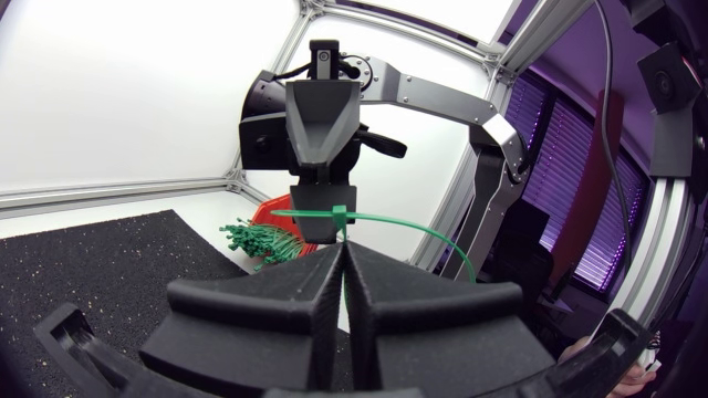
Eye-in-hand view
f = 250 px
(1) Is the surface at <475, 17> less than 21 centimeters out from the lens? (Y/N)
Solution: N
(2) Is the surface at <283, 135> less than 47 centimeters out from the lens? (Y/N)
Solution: Y
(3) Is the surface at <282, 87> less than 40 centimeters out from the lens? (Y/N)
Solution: Y
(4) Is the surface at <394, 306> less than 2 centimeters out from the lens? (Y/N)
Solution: N
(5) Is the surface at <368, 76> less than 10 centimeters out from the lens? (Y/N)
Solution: N
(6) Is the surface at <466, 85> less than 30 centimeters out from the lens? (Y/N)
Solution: N
